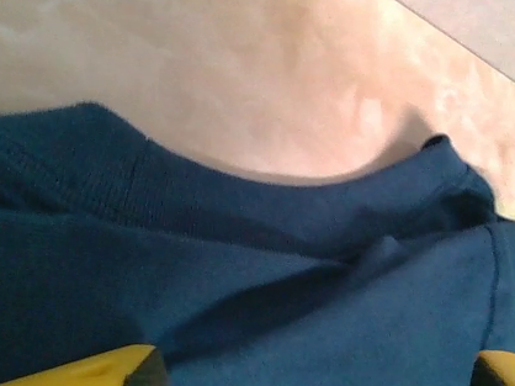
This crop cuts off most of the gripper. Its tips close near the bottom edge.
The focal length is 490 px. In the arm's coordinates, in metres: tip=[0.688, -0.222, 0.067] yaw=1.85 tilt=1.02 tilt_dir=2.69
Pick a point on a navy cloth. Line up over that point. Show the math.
Navy cloth: at (319, 320)
Spot straight below the gripper: (238, 362)
Gap right in the image ≈ 0.025 m
Gap up in the image ≈ 0.010 m
Image right, in the arm's axes = (cos(yaw), sin(yaw)) = (cos(1.85), sin(1.85)) = (-0.276, 0.961)
Image up, in the arm's axes = (-sin(yaw), cos(yaw)) = (-0.961, -0.276)
Move = gap right × image right + gap up × image up = 0.025 × (-0.276, 0.961) + 0.010 × (-0.961, -0.276) = (-0.017, 0.021) m
Goal = tip + move = (0.688, -0.222) + (-0.017, 0.021) = (0.671, -0.201) m
Distance to move = √((-0.017)² + 0.021²) = 0.027 m
Lined up before the move (within 0.02 m)? 0.027 ≥ 0.02, so no
